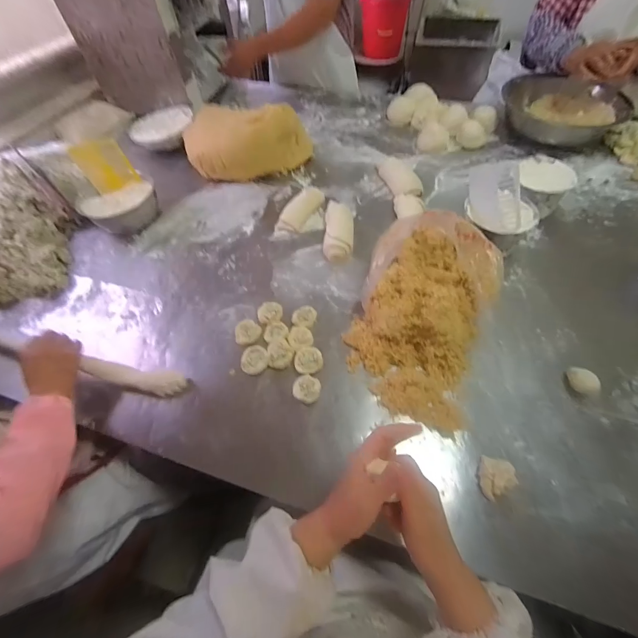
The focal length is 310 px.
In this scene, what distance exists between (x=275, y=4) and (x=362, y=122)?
0.523 m

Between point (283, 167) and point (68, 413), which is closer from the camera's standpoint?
point (68, 413)

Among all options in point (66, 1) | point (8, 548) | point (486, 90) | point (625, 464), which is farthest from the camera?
point (486, 90)

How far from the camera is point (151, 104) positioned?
3.632 feet

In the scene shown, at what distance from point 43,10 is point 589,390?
6.260 feet

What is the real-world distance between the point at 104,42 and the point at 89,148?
0.513 metres

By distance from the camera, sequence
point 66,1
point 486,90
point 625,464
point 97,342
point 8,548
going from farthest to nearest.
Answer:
point 486,90
point 66,1
point 97,342
point 625,464
point 8,548

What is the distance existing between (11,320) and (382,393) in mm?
830

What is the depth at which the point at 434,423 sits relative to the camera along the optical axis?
0.512 m

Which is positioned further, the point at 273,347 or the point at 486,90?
the point at 486,90

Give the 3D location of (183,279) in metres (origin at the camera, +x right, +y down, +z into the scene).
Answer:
(-0.319, -0.094, 0.721)

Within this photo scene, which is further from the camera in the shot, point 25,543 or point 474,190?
point 474,190

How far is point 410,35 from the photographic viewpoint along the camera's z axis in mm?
2029

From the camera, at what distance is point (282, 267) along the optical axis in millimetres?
727

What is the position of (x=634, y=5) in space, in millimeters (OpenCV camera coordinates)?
(902, -897, 875)

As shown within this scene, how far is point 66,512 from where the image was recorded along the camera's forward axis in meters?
0.523

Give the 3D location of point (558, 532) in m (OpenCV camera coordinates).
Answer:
(0.335, 0.299, 0.428)

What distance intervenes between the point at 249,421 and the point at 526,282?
2.090 ft

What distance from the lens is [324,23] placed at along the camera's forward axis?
1017 mm

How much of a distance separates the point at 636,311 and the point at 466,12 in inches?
90.29

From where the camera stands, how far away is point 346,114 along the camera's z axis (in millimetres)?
1127

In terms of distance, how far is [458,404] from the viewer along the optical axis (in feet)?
1.748

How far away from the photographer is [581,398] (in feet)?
1.728
